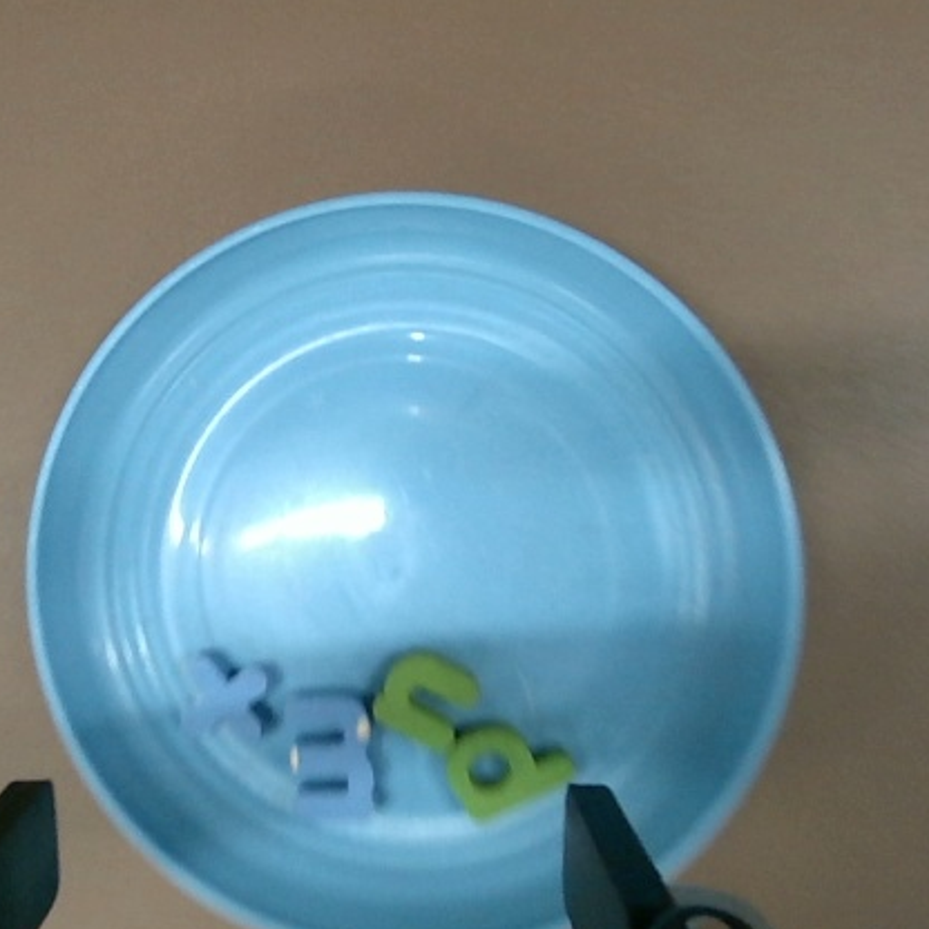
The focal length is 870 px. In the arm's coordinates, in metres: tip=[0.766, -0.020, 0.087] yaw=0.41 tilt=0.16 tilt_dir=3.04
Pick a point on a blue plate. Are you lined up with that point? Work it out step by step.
Blue plate: at (414, 362)
Spot straight below the gripper: (368, 724)
Offset right in the image ≈ 0.014 m
Offset up in the image ≈ 0.101 m
Image right, in the arm's axes = (cos(yaw), sin(yaw)) = (cos(0.41), sin(0.41)) = (0.917, 0.399)
Image up, in the arm's axes = (-sin(yaw), cos(yaw)) = (-0.399, 0.917)
Move = offset right × image right + offset up × image up = 0.014 × (0.917, 0.399) + 0.101 × (-0.399, 0.917) = (-0.027, 0.098) m
Target = tip + move = (0.766, -0.020) + (-0.027, 0.098) = (0.739, 0.078) m
Length of the move = √((-0.027)² + 0.098²) = 0.102 m
Lined up (within 0.02 m)? 0.102 ≥ 0.02, so no
